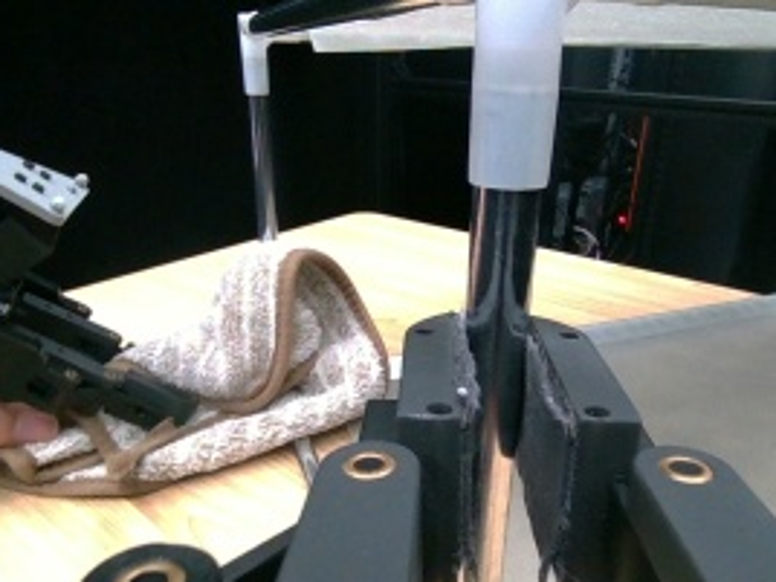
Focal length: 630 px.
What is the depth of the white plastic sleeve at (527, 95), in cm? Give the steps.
Physical size ≈ 1.1 cm
Edge pixels: (474, 92), (557, 97)
Size in the image = √((557 - 474)² + (97 - 92)²) = 83 px
Depth = focal length · physical size / size in the image = 630 · 1.1 / 83 = 8.3 cm
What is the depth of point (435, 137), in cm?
156.1
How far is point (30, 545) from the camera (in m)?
0.26
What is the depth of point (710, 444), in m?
0.33
